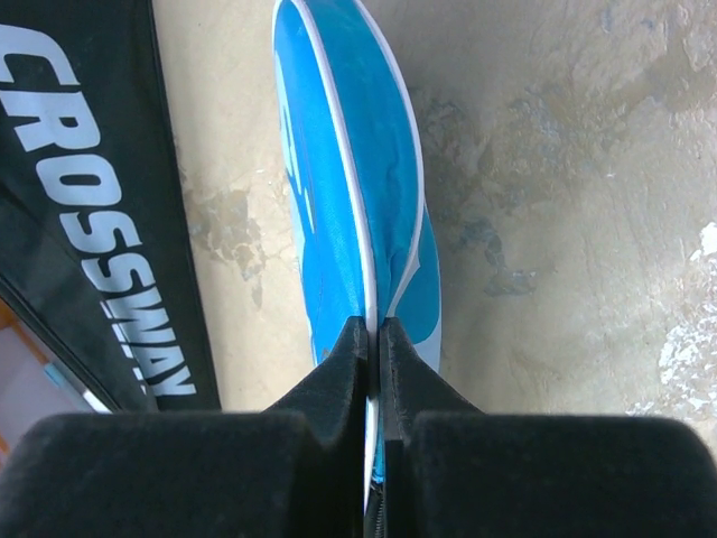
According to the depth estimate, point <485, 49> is 25.4 centimetres from the camera.
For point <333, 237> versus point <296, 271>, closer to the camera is point <333, 237>.
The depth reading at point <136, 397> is 50.2 centimetres.
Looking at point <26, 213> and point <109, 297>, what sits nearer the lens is point <26, 213>.
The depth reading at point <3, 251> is 36.1 centimetres.
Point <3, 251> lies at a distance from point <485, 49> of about 35.6 centimetres.
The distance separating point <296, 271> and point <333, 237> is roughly 25.7 centimetres.
